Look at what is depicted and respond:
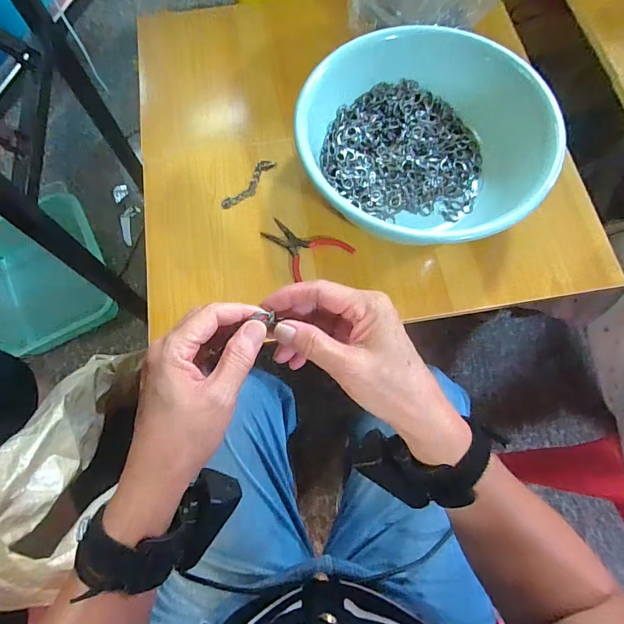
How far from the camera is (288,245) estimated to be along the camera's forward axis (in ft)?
1.690

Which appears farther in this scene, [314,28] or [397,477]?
[314,28]

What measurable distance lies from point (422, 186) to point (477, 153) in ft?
0.316

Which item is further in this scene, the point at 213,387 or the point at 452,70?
the point at 452,70

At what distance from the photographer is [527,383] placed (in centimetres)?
97.4

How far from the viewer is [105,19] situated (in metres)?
1.373

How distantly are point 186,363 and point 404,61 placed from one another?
1.725 feet

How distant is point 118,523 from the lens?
223 millimetres

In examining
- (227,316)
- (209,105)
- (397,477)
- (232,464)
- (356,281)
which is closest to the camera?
(227,316)

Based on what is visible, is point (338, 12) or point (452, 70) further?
point (338, 12)

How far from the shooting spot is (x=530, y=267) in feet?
1.706

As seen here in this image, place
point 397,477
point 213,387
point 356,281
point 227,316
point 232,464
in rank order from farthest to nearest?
point 356,281 → point 232,464 → point 397,477 → point 227,316 → point 213,387

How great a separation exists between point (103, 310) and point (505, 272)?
33.02 inches

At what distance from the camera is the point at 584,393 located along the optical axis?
36.73 inches

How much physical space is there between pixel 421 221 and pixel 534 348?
2.100ft

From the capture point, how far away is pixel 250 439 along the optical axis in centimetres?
47.0

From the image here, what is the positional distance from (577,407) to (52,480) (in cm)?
104.0

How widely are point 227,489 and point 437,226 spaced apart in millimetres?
405

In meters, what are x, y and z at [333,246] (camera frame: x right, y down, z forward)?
(0.027, -0.084, 0.514)

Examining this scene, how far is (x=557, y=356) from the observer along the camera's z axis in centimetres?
98.0

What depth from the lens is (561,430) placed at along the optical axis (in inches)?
36.42

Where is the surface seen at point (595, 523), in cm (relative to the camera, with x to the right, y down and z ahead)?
(60.8, 45.5, 87.2)

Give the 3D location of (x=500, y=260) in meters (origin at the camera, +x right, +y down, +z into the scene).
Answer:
(0.242, -0.066, 0.520)
